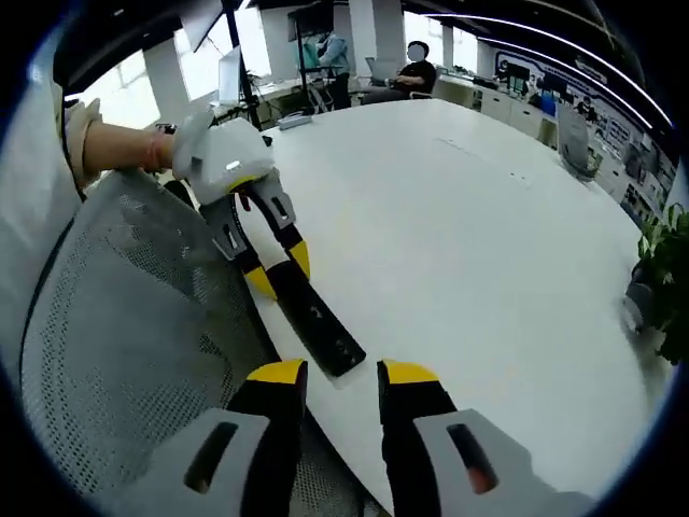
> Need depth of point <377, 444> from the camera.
About 15.0 centimetres
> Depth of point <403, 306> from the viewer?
About 23.9 centimetres
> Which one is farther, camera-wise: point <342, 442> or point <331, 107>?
Point <331, 107>
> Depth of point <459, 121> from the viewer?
About 66.0 centimetres
